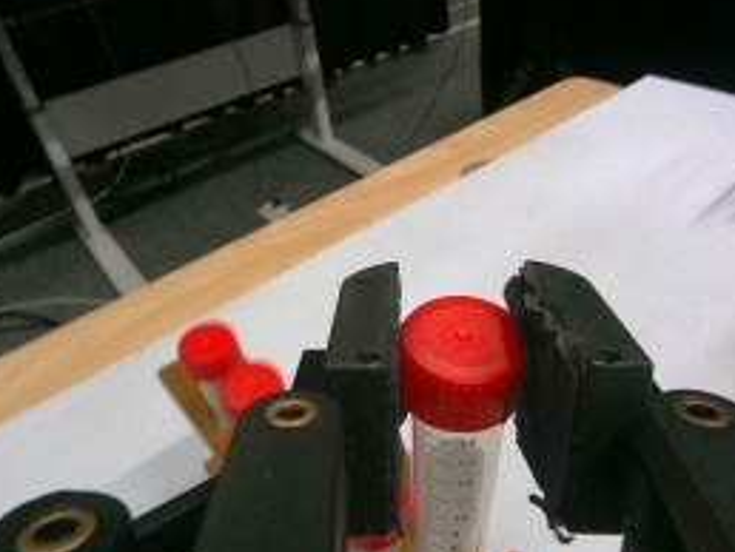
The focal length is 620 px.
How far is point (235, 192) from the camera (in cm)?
180.4
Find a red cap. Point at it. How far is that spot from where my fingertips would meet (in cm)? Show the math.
Where the fingertips would meet: at (458, 332), depth ≈ 11.2 cm
Red cap: at (462, 359), depth ≈ 8.7 cm
Ahead = object depth − fingertip depth = 8.7 − 11.2 = -2.5 cm
Right of the fingertips ≈ -0.2 cm
Down from the fingertips ≈ 0.2 cm
Total distance = √(ahead² + right² + down²) = √((-2.5)² + (-0.2)² + 0.2²) = 2.5 cm
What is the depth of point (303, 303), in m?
0.433
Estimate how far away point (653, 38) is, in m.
1.235
